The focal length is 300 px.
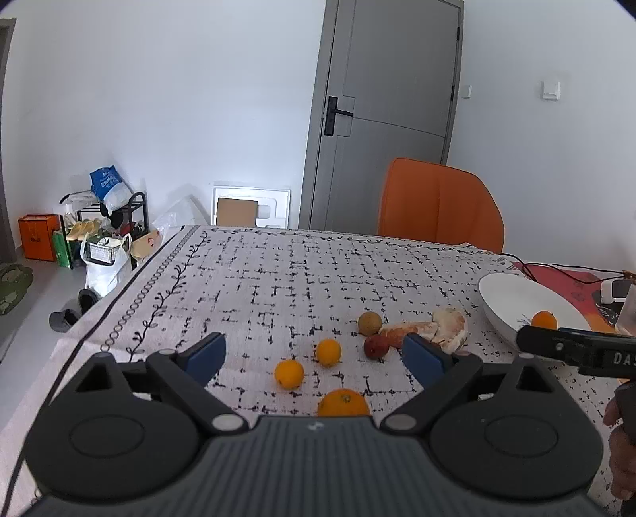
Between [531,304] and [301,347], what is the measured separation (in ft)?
1.226

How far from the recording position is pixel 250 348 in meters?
0.270

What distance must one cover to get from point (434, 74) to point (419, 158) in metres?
0.572

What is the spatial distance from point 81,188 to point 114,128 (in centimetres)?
49.9

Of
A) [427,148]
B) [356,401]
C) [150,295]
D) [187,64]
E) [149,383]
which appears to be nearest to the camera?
[149,383]

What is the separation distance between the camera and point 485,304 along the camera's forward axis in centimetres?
32.3

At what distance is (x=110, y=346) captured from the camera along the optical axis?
22.9cm

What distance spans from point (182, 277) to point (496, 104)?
5.186ft

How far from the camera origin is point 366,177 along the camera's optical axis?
170.5 centimetres

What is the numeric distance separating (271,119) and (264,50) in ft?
1.421

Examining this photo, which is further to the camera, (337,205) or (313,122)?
(337,205)

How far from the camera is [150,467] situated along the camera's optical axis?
0.131 feet

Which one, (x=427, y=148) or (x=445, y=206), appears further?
(x=427, y=148)

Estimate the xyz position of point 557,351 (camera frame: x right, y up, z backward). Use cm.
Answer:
(15.8, -5.6, -13.9)

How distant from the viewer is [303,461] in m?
0.047

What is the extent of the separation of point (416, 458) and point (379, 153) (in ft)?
5.864

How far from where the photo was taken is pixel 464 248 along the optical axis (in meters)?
0.590

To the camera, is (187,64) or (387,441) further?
(187,64)

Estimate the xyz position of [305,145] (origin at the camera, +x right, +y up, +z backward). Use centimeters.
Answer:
(-5.8, 69.2, -160.5)

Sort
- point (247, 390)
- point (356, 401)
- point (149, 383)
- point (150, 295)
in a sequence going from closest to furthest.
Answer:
1. point (149, 383)
2. point (356, 401)
3. point (247, 390)
4. point (150, 295)

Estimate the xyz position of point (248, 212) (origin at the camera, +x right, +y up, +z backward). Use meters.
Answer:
(-0.395, 0.314, -1.699)

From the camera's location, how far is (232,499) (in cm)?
3.7

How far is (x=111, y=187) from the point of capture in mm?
1419
